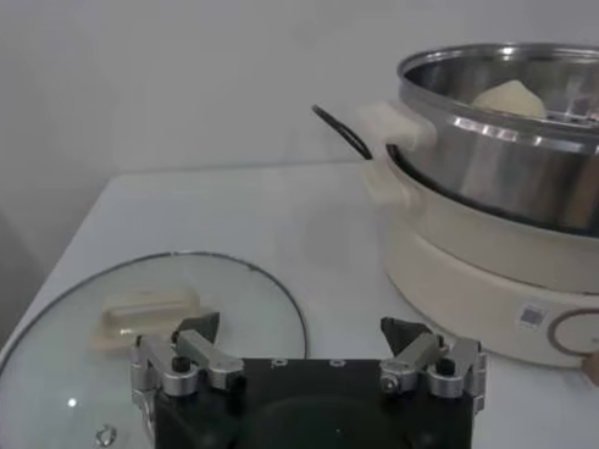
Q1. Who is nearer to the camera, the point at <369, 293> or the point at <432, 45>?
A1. The point at <369, 293> is closest.

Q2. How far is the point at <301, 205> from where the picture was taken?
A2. It's about 23.6 inches away.

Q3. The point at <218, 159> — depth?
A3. Its depth is about 26.4 inches.

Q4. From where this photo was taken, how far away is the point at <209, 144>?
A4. The depth is 25.8 inches.

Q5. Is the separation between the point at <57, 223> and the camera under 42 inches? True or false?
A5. True.

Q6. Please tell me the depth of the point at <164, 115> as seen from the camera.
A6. It's roughly 24.3 inches from the lens.

